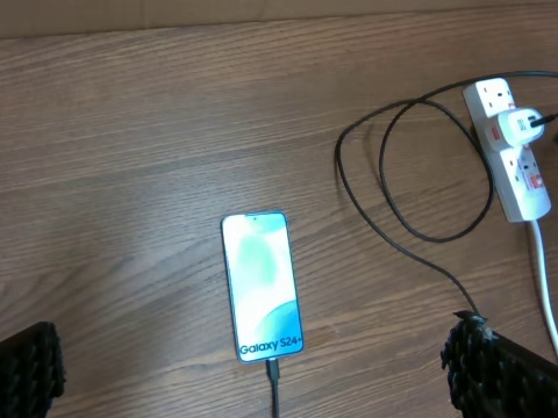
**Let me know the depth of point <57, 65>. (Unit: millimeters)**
388

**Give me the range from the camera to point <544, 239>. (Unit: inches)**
22.9

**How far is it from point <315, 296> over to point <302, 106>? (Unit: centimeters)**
23.5

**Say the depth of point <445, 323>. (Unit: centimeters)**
50.0

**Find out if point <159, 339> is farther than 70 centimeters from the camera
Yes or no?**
No

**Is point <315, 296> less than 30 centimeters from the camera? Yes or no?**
No

